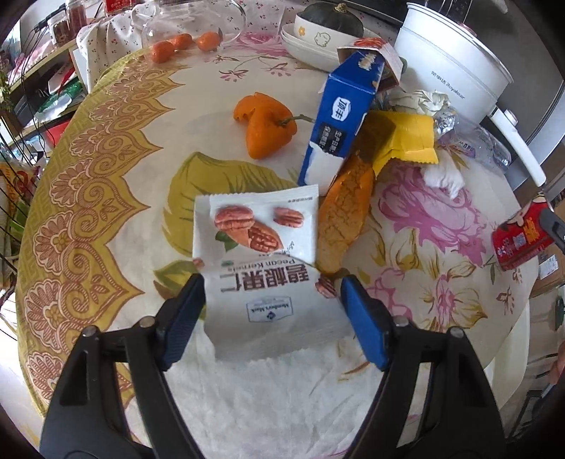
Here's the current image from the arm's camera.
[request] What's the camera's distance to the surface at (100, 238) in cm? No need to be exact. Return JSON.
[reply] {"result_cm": 12}
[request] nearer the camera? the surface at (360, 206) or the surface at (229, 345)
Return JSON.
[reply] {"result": "surface at (229, 345)"}
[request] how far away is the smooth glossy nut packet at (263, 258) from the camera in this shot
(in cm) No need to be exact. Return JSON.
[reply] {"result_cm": 11}
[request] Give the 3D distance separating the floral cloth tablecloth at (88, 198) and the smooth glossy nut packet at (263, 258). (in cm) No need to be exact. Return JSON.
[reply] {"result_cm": 15}
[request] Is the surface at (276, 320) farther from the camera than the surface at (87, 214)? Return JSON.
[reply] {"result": false}
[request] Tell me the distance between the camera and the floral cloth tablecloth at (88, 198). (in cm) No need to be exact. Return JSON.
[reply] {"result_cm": 13}
